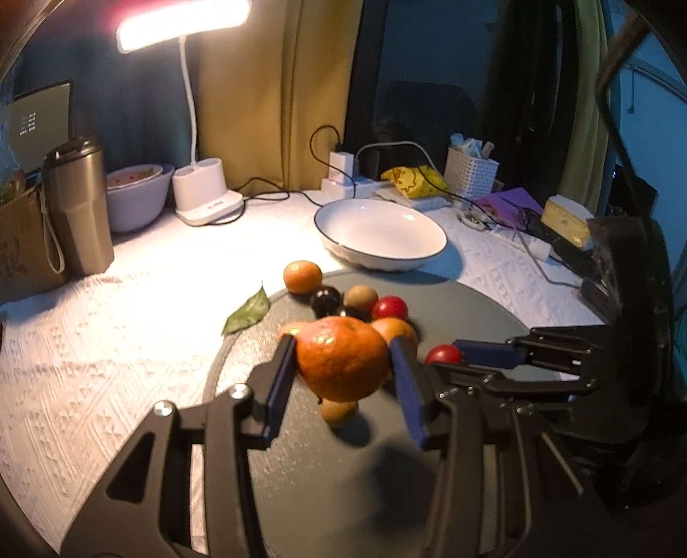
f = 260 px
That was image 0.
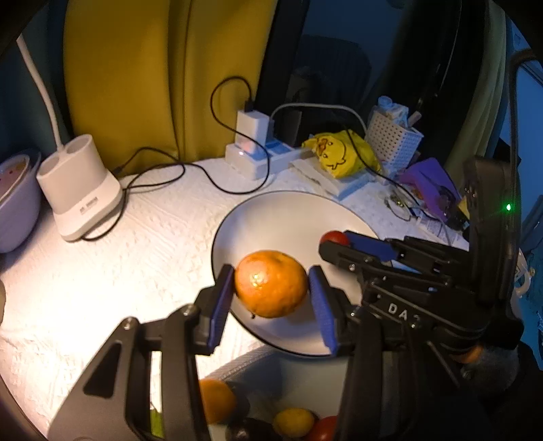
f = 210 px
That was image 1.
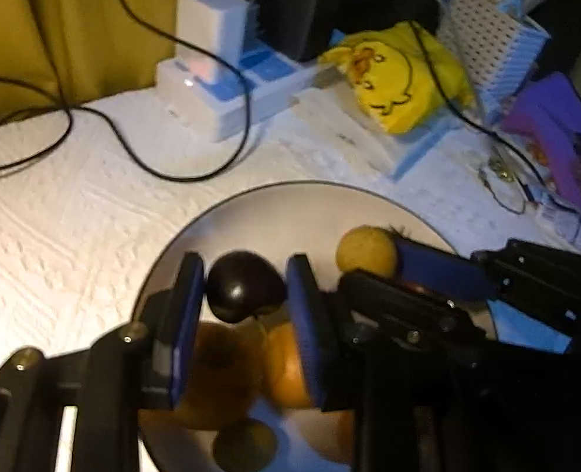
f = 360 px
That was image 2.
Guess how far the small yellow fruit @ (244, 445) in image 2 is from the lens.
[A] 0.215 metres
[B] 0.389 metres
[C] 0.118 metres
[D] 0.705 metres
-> [C]
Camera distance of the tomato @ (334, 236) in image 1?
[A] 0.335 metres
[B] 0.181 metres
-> [B]
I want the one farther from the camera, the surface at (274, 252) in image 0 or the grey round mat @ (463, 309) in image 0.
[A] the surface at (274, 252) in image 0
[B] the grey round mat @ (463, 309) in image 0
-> [A]
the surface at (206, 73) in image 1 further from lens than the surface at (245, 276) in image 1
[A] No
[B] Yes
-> [B]
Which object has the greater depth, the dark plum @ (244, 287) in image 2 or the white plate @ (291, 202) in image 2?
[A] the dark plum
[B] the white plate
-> [B]
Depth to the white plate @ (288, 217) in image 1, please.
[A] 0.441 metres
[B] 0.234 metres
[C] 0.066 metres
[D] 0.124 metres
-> [B]
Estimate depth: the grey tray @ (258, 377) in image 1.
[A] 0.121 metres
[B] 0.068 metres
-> [A]
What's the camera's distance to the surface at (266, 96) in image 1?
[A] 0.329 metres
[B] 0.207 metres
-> [A]
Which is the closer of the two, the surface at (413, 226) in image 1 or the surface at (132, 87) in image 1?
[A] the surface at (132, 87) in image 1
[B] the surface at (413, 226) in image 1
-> [A]
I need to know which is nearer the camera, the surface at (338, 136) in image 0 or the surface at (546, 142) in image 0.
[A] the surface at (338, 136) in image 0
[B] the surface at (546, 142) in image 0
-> [A]
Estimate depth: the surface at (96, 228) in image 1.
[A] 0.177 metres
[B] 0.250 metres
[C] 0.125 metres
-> [A]
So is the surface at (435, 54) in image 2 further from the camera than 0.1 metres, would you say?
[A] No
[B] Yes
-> [B]
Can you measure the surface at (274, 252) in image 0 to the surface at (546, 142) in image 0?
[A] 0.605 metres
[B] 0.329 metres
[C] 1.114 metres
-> [C]
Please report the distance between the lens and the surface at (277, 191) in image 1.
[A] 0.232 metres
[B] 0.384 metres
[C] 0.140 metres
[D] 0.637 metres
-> [A]
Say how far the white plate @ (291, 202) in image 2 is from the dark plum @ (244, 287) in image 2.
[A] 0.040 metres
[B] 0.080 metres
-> [B]
